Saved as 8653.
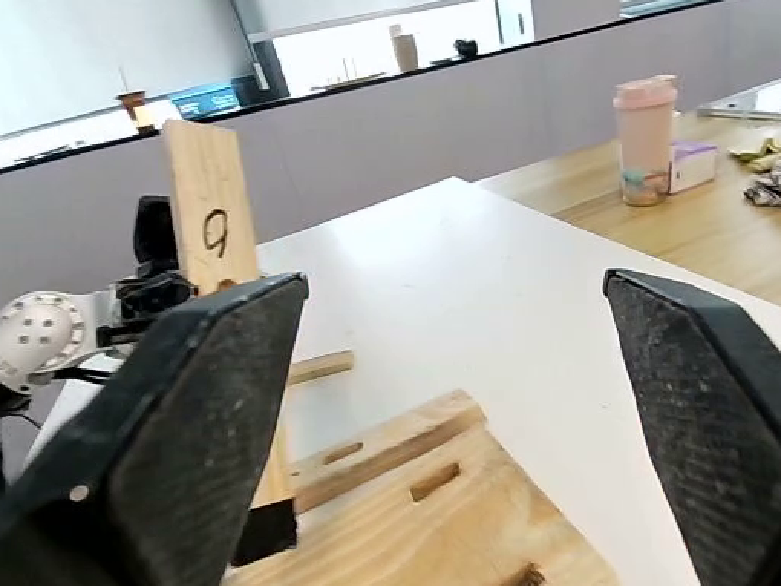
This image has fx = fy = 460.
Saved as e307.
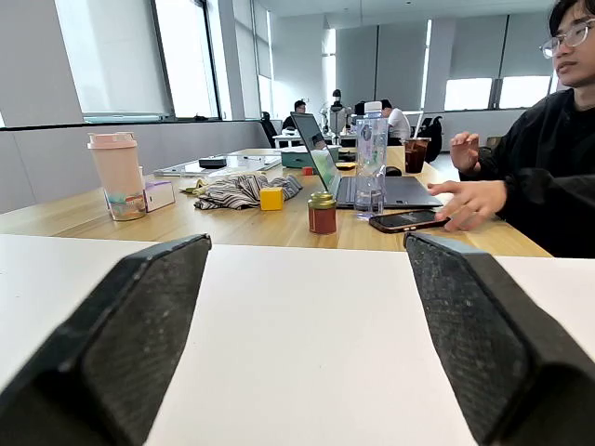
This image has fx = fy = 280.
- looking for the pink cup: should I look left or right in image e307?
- Left
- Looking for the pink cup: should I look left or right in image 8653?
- Right
